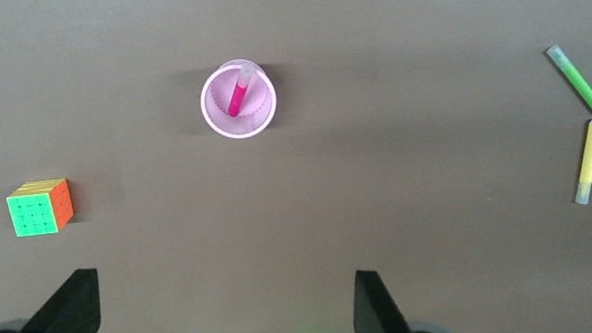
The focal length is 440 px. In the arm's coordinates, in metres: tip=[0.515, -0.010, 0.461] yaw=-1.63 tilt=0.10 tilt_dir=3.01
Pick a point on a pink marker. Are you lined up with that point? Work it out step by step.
Pink marker: at (247, 71)
Spot straight below the gripper: (249, 119)
Offset right in the image ≈ 0.001 m
Offset up in the image ≈ 0.068 m
Image right, in the arm's axes = (cos(yaw), sin(yaw)) = (cos(-1.63), sin(-1.63)) = (-0.059, -0.998)
Image up, in the arm's axes = (-sin(yaw), cos(yaw)) = (0.998, -0.059)
Move = offset right * image right + offset up * image up = 0.001 * (-0.059, -0.998) + 0.068 * (0.998, -0.059) = (0.068, -0.005) m
Goal = tip + move = (0.515, -0.010) + (0.068, -0.005) = (0.583, -0.015) m
Distance to move = sqrt(0.068^2 + (-0.005)^2) = 0.068 m
Lined up (within 0.02 m)? 0.068 >= 0.02, so no
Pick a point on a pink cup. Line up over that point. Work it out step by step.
Pink cup: at (237, 128)
Spot straight below the gripper: (249, 119)
Offset right in the image ≈ -0.015 m
Offset up in the image ≈ -0.008 m
Image right, in the arm's axes = (cos(yaw), sin(yaw)) = (cos(-1.63), sin(-1.63)) = (-0.059, -0.998)
Image up, in the arm's axes = (-sin(yaw), cos(yaw)) = (0.998, -0.059)
Move = offset right * image right + offset up * image up = -0.015 * (-0.059, -0.998) + (-0.008) * (0.998, -0.059) = (-0.007, 0.015) m
Goal = tip + move = (0.515, -0.010) + (-0.007, 0.015) = (0.508, 0.005) m
Distance to move = sqrt((-0.007)^2 + 0.015^2) = 0.017 m
Lined up to begin with (within 0.02 m)? 0.017 < 0.02, so yes
